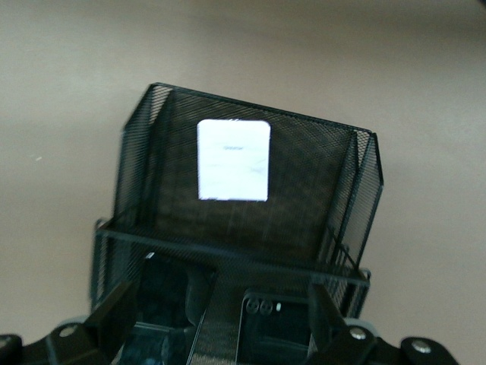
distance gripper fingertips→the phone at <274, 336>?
The fingertips are 154 mm from the phone at <274, 336>.

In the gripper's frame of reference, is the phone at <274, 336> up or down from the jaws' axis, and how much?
The up/down offset of the phone at <274, 336> from the tool axis, in the tool frame, is 102 mm down.

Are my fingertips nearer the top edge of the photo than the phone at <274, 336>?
Yes.

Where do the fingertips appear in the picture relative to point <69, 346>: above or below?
The fingertips appear above point <69, 346> in the picture.

